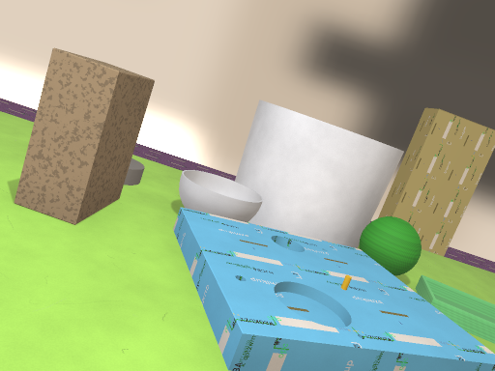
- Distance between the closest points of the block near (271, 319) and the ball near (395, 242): 7 mm
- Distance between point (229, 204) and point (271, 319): 179 mm
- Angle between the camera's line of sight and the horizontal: 11 deg
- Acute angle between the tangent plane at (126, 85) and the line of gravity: 0 deg
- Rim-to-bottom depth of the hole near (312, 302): 8 mm
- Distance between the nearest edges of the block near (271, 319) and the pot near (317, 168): 28 mm
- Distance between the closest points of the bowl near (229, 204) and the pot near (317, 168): 15 mm
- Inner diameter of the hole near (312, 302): 54 mm
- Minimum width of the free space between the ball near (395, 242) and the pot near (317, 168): 7 mm
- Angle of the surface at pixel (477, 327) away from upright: 0 deg
